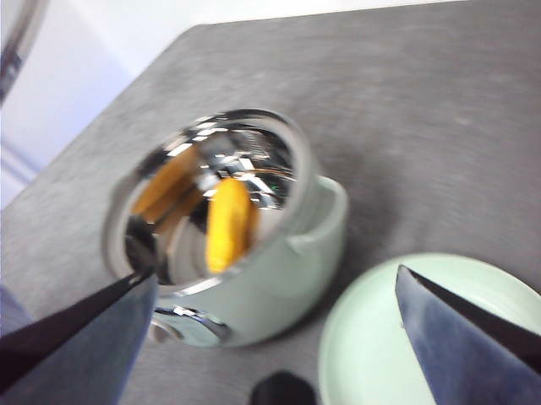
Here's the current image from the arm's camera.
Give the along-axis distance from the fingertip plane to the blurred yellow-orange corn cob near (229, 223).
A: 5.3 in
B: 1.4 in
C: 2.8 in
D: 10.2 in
D
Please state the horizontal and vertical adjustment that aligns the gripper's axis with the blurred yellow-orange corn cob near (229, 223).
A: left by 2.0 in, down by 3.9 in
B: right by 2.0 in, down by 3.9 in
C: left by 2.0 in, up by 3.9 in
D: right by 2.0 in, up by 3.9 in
A
